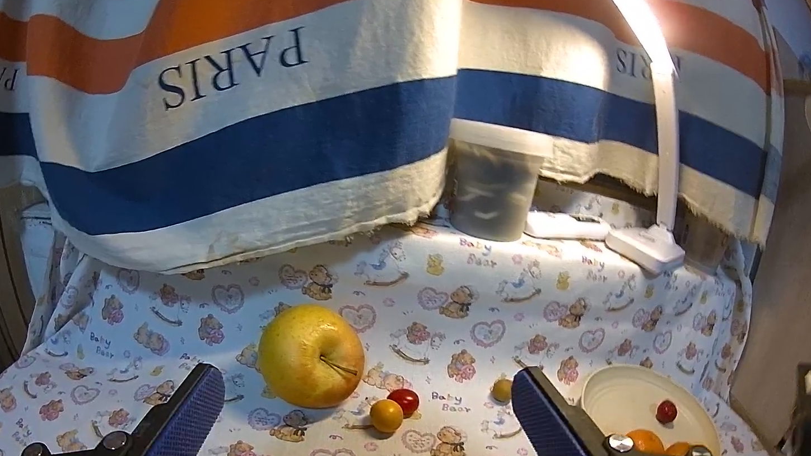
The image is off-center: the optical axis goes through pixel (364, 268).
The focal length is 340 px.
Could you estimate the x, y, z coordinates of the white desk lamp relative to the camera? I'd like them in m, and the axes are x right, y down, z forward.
(0.318, -0.023, 0.290)
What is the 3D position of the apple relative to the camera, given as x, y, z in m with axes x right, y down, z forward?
(-0.040, 0.069, 0.259)
